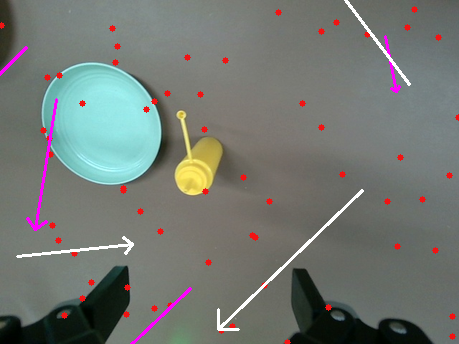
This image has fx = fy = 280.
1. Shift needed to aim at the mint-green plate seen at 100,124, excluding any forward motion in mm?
left 209; up 107
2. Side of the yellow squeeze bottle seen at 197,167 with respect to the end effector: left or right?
left
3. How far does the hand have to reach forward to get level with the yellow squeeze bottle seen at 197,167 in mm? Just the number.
177
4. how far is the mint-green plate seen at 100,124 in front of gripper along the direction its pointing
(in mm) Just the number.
323
